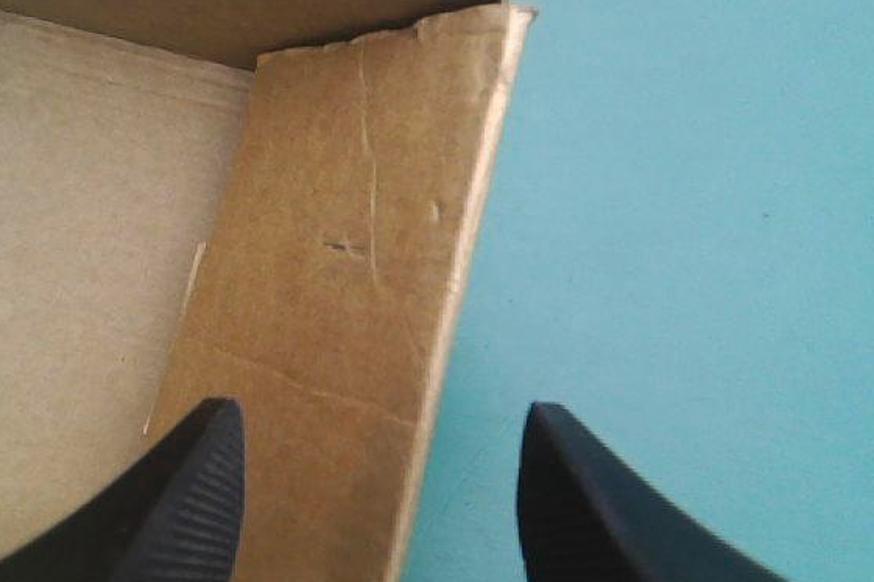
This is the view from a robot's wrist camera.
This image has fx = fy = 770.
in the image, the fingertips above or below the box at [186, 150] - below
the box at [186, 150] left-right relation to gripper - left
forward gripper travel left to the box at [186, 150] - 150 mm
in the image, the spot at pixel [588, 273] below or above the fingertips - above
